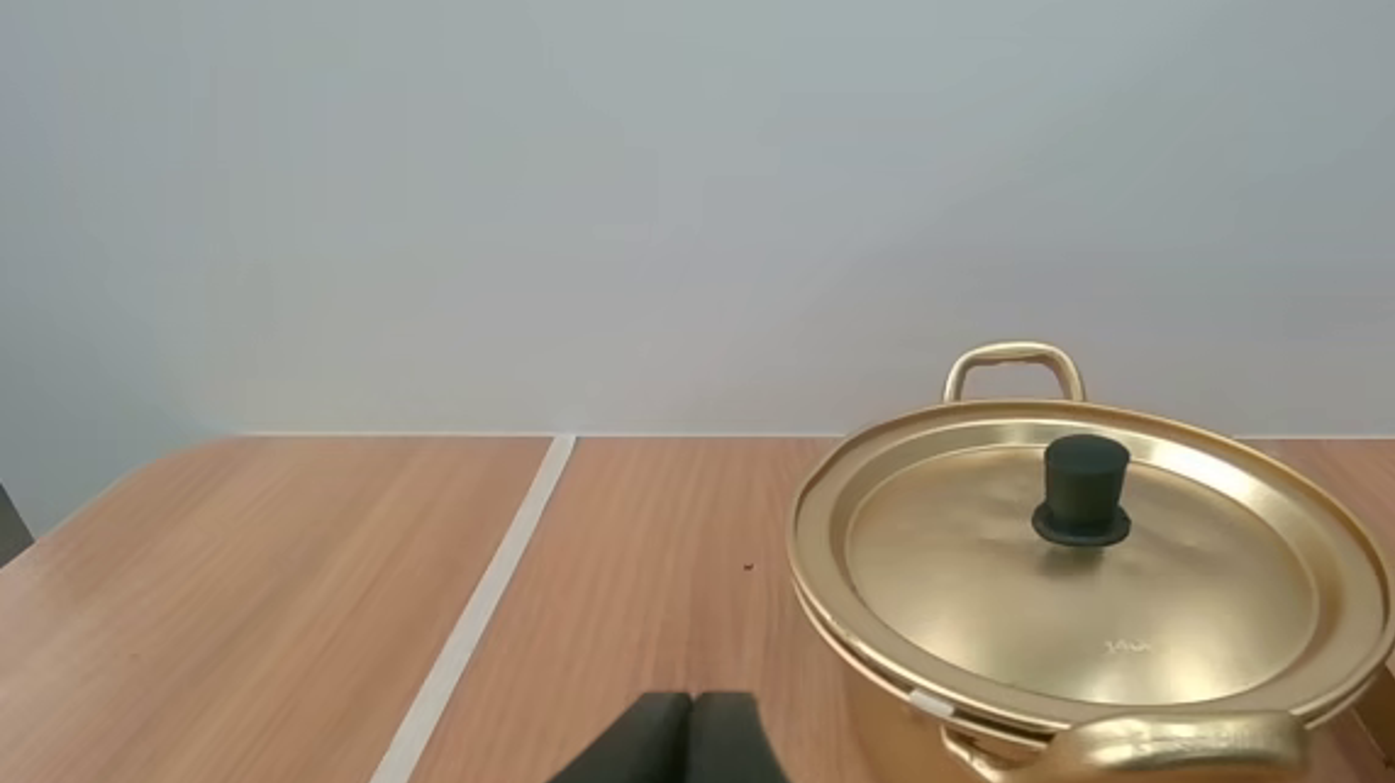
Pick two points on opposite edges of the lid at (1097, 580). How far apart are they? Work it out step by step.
Actual size ~ 16.7 cm
Opposite edges: (838, 449), (1343, 705)
Apparent size = sqrt((1343 - 838)**2 + (705 - 449)**2) = 566 px
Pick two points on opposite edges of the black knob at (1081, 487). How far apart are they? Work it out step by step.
Actual size ~ 3.2 cm
Opposite edges: (1081, 435), (1081, 545)
Apparent size = 545 - 435 = 110 px
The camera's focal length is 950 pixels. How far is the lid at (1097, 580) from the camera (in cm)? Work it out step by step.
Distance from the camera = focal length * actual size / apparent size = 950 * 16.7 / 566 = 28.0 cm
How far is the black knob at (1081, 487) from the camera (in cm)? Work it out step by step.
Distance from the camera = focal length * actual size / apparent size = 950 * 3.2 / 110 = 27.6 cm
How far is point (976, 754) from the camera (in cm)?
22.7
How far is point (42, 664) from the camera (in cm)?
34.9
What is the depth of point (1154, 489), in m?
0.307
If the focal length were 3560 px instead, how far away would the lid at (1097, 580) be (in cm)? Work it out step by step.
Distance from the camera = focal length * actual size / apparent size = 3560 * 16.7 / 566 = 105.0 cm
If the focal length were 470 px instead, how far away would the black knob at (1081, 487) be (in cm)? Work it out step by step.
Distance from the camera = focal length * actual size / apparent size = 470 * 3.2 / 110 = 13.7 cm
